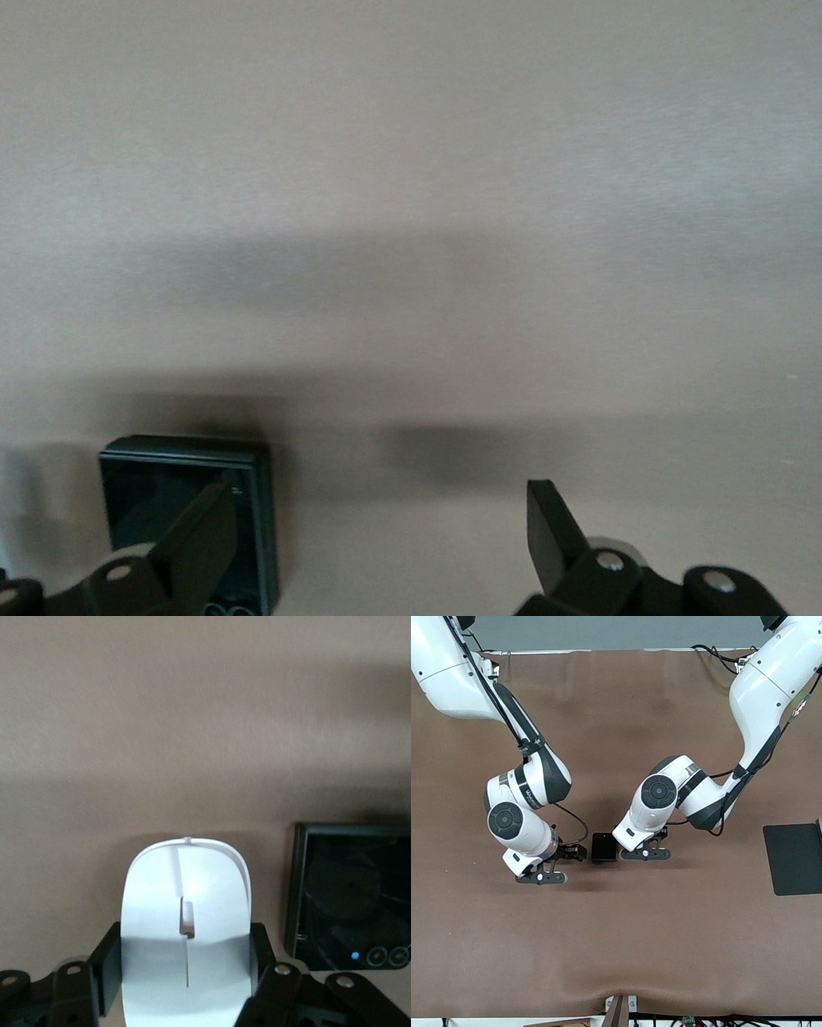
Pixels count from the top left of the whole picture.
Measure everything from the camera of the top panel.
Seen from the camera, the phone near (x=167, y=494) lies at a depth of 20.6 centimeters.
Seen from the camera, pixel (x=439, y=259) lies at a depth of 18.7 centimeters.
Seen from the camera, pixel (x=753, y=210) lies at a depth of 16.7 centimeters.
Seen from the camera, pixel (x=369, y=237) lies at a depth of 19.0 centimeters.
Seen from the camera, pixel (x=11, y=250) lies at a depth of 21.7 centimeters.
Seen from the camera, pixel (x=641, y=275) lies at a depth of 17.6 centimeters.
